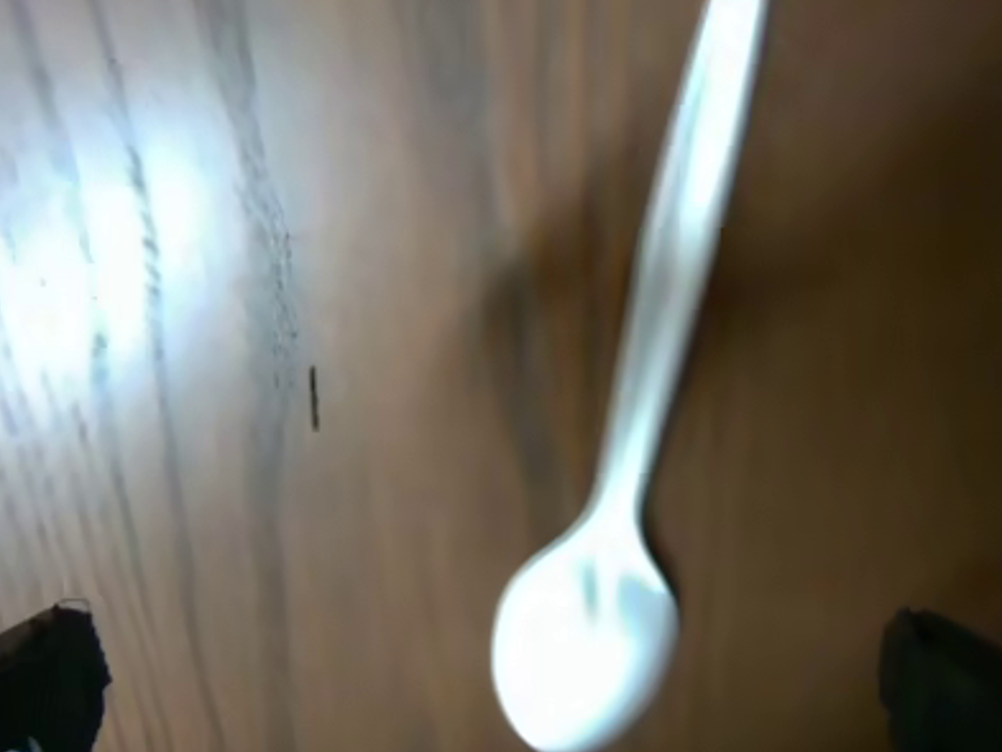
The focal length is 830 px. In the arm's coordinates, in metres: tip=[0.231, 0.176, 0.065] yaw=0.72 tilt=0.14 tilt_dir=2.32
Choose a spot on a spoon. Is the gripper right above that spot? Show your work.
Spoon: at (586, 620)
Where the gripper would land: (479, 410)
Gap right in the image ~ 0.024 m
Gap up in the image ~ -0.047 m
Image right, in the arm's axes = (cos(yaw), sin(yaw)) = (cos(0.72), sin(0.72)) = (0.752, 0.659)
Image up, in the arm's axes = (-sin(yaw), cos(yaw)) = (-0.659, 0.752)
Move = gap right * image right + gap up * image up = 0.024 * (0.752, 0.659) + (-0.047) * (-0.659, 0.752) = (0.049, -0.020) m
Target = tip + move = (0.231, 0.176) + (0.049, -0.020) = (0.280, 0.156) m
Distance to move = sqrt(0.049**2 + (-0.020)**2) = 0.053 m
Lined up (within 0.02 m)? 0.053 >= 0.02, so no
